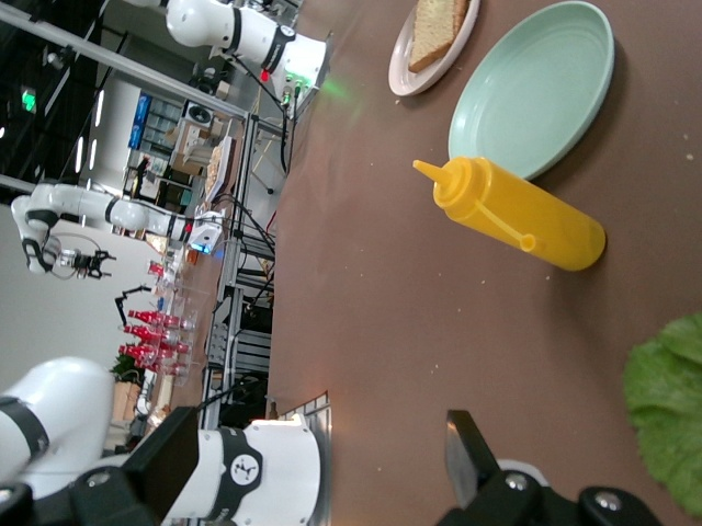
Width-wise, the yellow squeeze bottle @ [478, 194] comes in at 0.046 m.
Comparing the yellow squeeze bottle @ [478, 194] and the plate @ [532, 98], the more distant object is the plate.
